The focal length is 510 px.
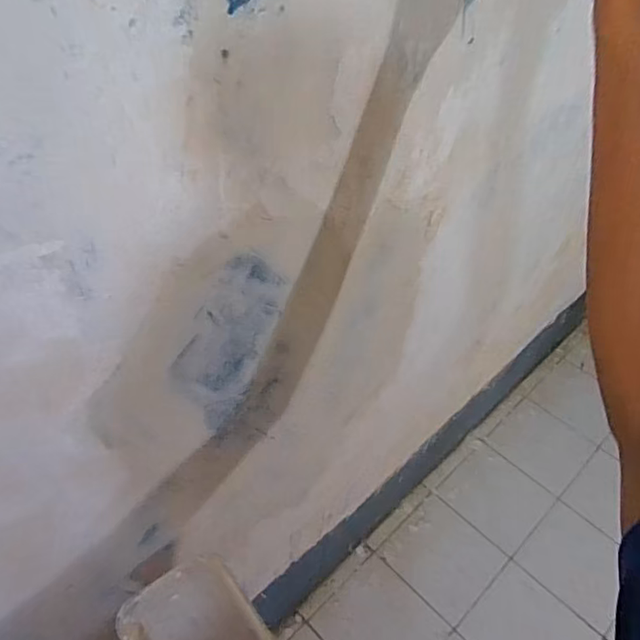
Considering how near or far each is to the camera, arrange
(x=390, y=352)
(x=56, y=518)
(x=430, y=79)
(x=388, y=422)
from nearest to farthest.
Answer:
(x=56, y=518) < (x=430, y=79) < (x=390, y=352) < (x=388, y=422)

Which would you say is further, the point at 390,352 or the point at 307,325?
the point at 390,352

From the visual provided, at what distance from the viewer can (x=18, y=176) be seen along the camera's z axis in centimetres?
23.6

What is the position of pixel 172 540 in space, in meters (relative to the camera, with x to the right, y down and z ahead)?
(-0.172, 0.258, 0.568)

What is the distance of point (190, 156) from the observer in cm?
30.5

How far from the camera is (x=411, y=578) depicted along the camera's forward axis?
5.288ft

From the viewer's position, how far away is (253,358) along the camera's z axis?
485 mm

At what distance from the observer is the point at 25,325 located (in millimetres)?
279

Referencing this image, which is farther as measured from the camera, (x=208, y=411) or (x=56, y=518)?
(x=208, y=411)

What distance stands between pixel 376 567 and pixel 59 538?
1.40m

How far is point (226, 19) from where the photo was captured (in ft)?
0.91

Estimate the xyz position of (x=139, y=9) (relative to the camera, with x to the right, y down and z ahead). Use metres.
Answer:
(-0.083, -0.141, 0.241)

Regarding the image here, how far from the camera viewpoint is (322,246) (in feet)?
1.54

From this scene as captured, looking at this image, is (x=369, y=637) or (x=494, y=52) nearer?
(x=494, y=52)

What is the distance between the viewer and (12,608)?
16.15 inches

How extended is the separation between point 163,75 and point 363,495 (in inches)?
44.40

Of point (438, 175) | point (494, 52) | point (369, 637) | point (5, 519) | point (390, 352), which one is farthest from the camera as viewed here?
point (369, 637)

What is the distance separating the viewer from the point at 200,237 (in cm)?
34.9

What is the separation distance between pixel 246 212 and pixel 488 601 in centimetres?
163.0

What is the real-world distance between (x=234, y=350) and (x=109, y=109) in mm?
238

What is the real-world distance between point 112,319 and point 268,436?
32.3 cm

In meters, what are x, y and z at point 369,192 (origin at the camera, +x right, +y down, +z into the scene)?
(0.042, -0.113, 0.476)
